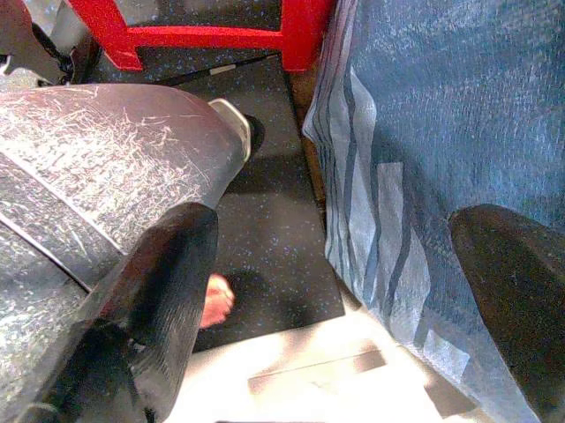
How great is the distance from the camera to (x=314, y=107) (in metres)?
0.46

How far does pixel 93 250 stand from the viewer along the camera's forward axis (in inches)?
3.51

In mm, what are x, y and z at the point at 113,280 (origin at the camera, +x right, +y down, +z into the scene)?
(-30, 13, 63)

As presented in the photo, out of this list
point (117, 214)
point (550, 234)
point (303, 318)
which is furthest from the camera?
point (303, 318)

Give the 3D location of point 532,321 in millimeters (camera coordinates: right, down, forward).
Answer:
(48, 22, 68)

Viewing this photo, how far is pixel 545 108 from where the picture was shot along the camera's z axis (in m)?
0.12

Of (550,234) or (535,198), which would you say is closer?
(550,234)

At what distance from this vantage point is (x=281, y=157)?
0.60m

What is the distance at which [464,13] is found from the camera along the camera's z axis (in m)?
0.16

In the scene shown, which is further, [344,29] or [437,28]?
[344,29]

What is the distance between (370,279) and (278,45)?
35.4 cm

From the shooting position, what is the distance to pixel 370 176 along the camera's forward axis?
0.28m

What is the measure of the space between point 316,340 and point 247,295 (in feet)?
0.47

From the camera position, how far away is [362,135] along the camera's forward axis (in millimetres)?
275

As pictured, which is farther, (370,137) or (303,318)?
(303,318)

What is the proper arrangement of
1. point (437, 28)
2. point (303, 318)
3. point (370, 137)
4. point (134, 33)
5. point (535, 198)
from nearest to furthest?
point (535, 198) < point (437, 28) < point (370, 137) < point (134, 33) < point (303, 318)

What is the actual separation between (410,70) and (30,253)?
195 mm

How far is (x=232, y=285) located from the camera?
631 mm

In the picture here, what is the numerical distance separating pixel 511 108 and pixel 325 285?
51.3 centimetres

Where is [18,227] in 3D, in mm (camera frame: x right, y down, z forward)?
(-61, 5, 82)

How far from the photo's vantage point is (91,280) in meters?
0.09

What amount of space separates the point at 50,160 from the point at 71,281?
0.03 meters

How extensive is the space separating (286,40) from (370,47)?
0.29m
